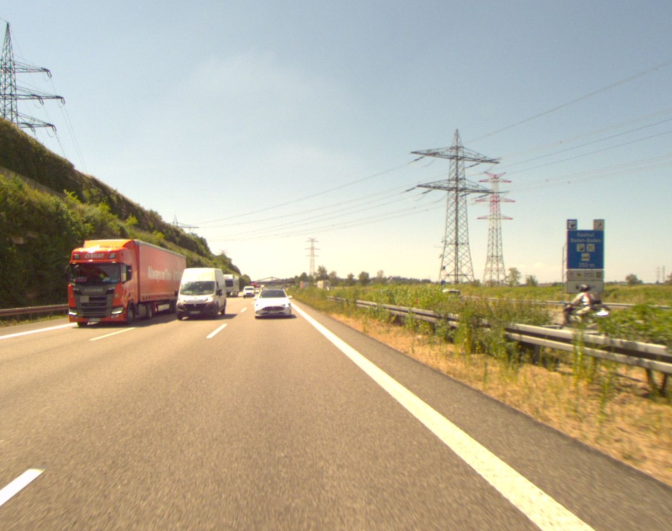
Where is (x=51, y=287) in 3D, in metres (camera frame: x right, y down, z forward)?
(-20.15, 1.56, 33.64)

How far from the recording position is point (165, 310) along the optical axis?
29278mm

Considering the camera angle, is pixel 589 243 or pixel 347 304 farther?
pixel 589 243

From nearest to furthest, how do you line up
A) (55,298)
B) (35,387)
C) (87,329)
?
1. (35,387)
2. (87,329)
3. (55,298)

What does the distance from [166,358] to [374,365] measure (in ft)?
16.7

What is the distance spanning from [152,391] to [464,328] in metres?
7.06

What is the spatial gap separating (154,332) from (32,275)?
19151 millimetres

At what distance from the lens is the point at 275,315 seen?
24.5 metres

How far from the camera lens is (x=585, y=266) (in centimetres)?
4469

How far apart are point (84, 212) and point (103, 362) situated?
39853mm

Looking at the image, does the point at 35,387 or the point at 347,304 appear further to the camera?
the point at 347,304

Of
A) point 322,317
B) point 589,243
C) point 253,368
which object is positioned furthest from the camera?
point 589,243

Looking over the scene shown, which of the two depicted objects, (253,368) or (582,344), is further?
(253,368)

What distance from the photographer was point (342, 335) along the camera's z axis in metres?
16.6

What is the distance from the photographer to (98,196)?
216 ft

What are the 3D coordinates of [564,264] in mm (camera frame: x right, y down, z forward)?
(18458, 61, 45492)

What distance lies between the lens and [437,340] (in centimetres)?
1313

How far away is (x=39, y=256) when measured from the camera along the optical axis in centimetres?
3406

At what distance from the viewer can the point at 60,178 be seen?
2098 inches

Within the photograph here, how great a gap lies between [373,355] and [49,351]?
9012 mm

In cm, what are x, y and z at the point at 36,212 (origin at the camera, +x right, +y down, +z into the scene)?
(-2194, -382, 3497)

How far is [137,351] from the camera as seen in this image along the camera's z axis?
1305 centimetres

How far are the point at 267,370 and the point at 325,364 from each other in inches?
56.3
